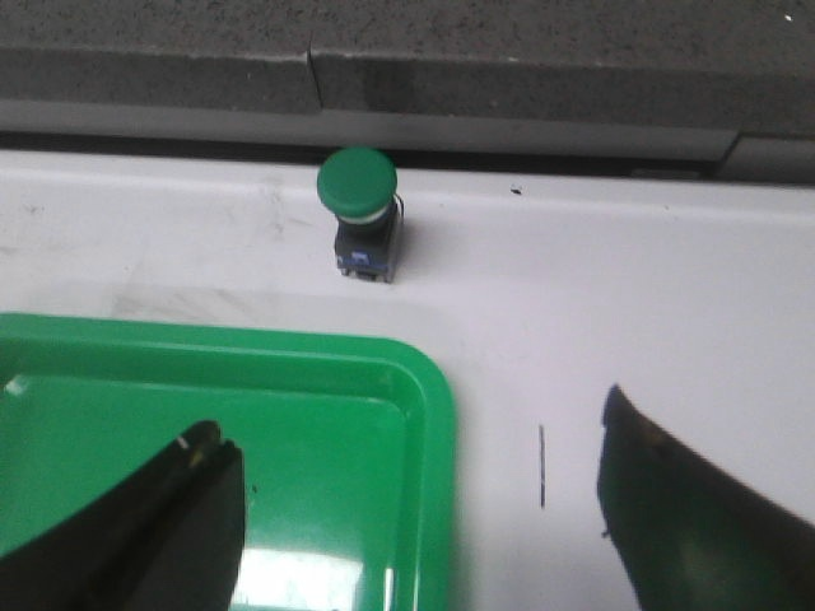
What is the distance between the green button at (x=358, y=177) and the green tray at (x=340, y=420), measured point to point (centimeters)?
12.3 centimeters.
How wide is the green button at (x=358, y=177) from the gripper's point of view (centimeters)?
3.7 centimeters.
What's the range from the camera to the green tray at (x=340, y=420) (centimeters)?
32.0 centimeters.
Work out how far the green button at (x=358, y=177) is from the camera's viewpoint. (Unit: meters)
0.297 meters.
